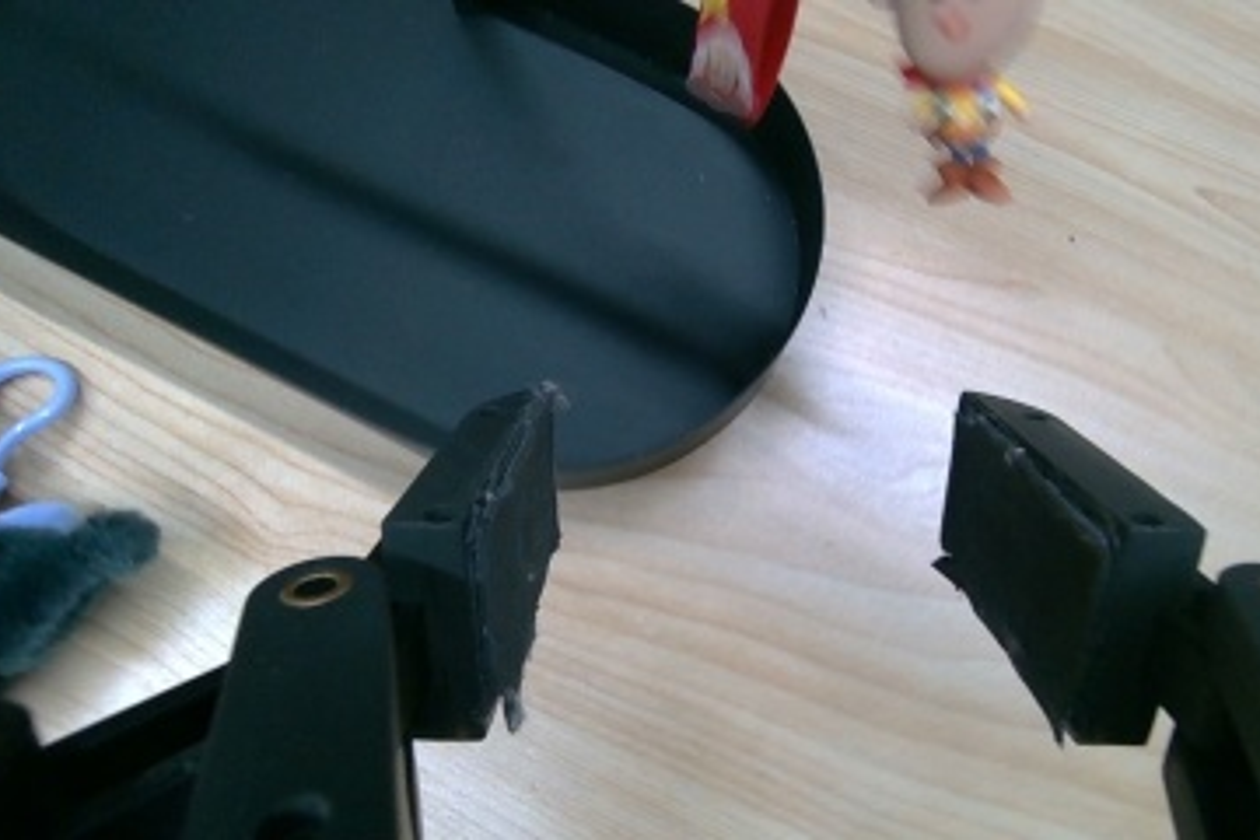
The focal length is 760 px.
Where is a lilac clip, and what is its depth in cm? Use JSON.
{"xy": [5, 411], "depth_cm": 21.6}
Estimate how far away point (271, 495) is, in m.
0.213
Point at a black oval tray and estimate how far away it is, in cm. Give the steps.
Location: (383, 211)
Endpoints: (19, 243), (820, 243)
Size in pixels = 820 - 19 = 801 px
Physical size ≈ 24.2 cm
Distance from the camera = focal length × physical size / size in pixels = 760 × 24.2 / 801 = 23.0 cm
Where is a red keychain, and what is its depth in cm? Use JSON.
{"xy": [743, 54], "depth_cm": 18.7}
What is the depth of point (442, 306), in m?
0.229
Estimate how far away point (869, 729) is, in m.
0.206
